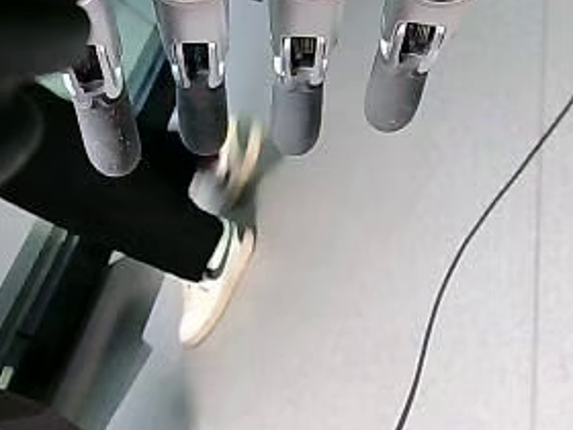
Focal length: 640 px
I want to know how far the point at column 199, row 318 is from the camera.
About 124.9 cm.
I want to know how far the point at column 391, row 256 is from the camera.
About 93.8 cm.
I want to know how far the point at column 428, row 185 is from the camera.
About 96.7 cm.
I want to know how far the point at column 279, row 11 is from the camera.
About 15.9 cm.
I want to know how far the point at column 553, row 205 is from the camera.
About 76.8 cm.
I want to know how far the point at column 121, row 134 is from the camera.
About 17.4 cm.
